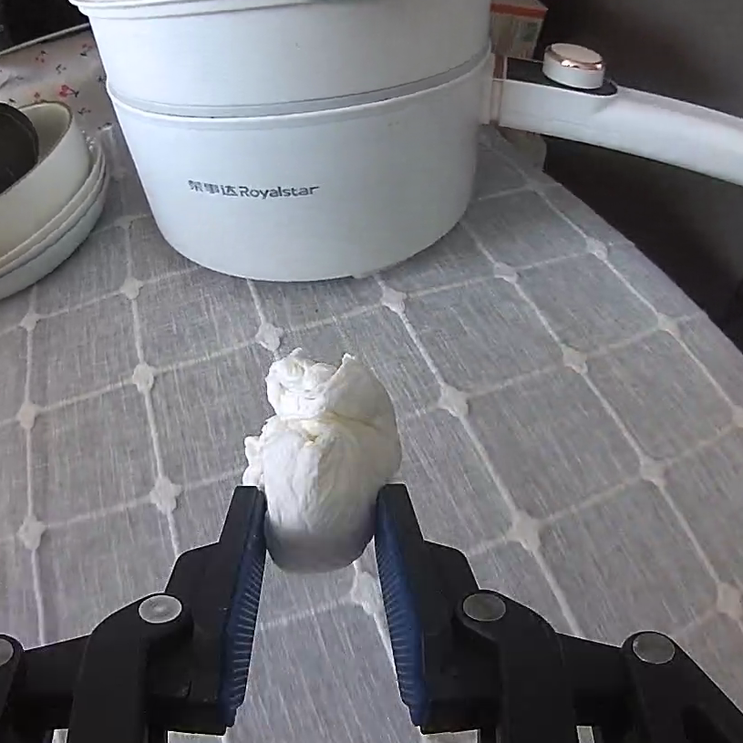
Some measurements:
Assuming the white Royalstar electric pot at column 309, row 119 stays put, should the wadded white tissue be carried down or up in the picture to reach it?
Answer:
up
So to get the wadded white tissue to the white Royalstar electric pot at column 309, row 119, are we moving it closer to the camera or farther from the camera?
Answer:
farther
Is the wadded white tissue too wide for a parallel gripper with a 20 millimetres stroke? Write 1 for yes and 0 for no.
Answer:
1
